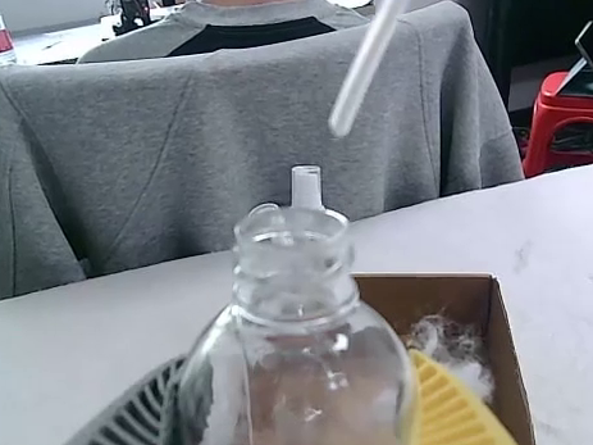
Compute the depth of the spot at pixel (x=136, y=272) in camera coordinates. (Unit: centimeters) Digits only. 55.0
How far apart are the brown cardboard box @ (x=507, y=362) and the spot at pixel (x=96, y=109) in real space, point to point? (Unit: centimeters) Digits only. 38.5
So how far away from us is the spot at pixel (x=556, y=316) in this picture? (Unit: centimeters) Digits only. 45.2
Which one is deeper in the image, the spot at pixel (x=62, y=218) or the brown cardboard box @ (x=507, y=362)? spot at pixel (x=62, y=218)
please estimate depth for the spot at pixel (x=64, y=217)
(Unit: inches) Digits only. 22.1
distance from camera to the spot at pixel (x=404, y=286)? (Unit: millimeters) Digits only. 430
